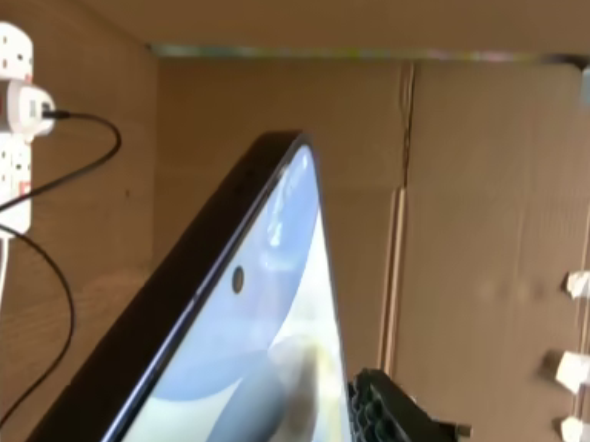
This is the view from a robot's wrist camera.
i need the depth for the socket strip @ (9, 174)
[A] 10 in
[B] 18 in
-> B
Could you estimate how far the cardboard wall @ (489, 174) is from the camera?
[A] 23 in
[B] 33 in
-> B
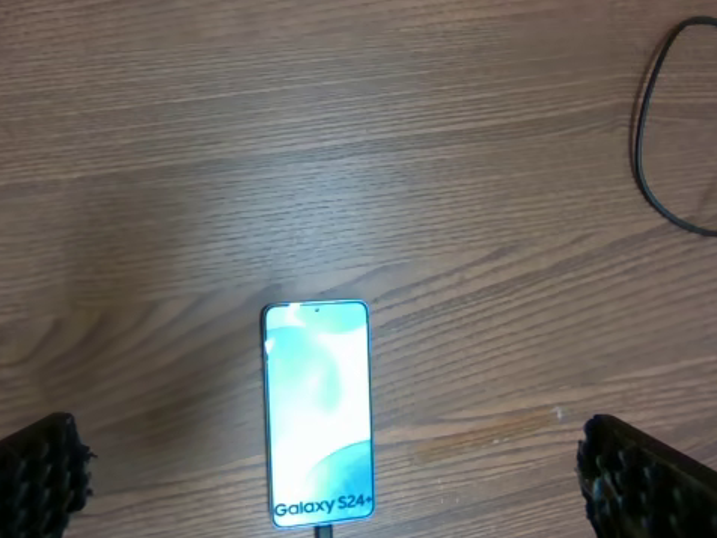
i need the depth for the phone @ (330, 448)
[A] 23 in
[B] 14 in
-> B
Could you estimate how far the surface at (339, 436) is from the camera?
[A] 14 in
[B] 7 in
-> A
